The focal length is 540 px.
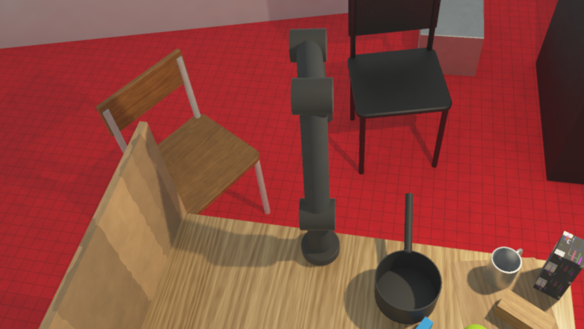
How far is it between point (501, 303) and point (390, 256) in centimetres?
29.8

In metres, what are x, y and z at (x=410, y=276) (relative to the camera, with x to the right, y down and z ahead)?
(0.327, 0.308, 1.499)

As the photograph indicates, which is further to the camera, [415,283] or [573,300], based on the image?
[573,300]

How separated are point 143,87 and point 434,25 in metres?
1.374

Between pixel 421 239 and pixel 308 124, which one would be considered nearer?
pixel 308 124

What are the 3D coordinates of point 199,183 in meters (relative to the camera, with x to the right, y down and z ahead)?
(-0.393, 0.081, 2.314)

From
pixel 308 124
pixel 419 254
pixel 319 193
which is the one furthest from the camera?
pixel 419 254

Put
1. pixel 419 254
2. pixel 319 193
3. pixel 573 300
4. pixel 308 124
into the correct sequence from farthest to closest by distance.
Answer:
pixel 573 300 → pixel 419 254 → pixel 319 193 → pixel 308 124

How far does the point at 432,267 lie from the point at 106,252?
82.0 cm

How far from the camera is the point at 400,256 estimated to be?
147.0 cm

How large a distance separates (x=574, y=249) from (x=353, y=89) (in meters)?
1.443

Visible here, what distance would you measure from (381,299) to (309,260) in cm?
24.0

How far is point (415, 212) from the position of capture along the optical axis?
267.0 centimetres

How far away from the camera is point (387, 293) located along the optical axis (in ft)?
4.839

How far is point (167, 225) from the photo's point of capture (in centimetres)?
157.7

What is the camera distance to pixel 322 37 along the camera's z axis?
4.439 ft

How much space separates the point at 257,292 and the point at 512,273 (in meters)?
0.675

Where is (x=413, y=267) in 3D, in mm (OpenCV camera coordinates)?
(337, 285, 1505)

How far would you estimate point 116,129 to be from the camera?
7.194 feet

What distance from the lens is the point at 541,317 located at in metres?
1.349

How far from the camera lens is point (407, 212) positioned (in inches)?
58.91

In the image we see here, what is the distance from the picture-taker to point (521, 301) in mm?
1378

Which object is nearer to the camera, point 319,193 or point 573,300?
point 319,193
